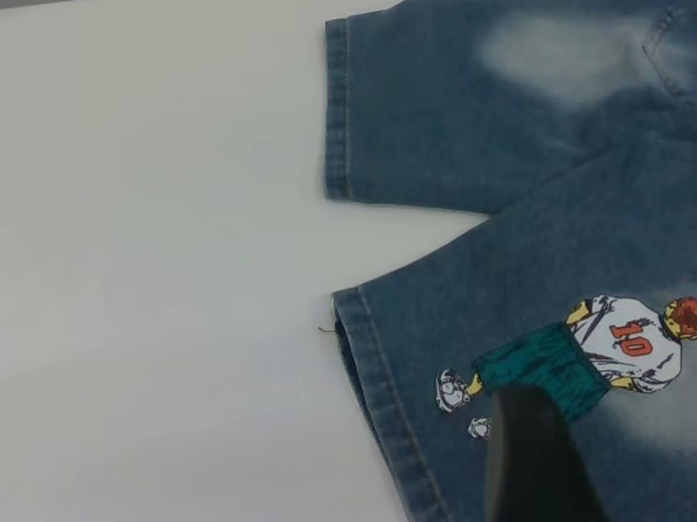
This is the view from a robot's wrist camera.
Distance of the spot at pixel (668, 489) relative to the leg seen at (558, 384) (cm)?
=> roughly 8 cm
